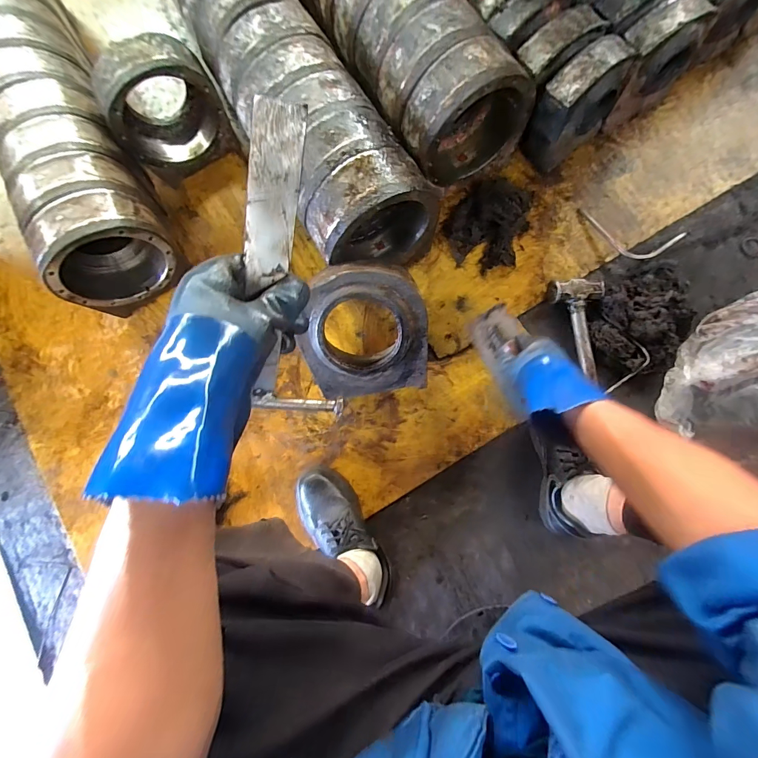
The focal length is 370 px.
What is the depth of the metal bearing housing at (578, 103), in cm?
74.6
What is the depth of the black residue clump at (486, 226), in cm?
79.6
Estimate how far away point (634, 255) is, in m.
0.752
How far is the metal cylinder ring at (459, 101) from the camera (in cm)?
71.0
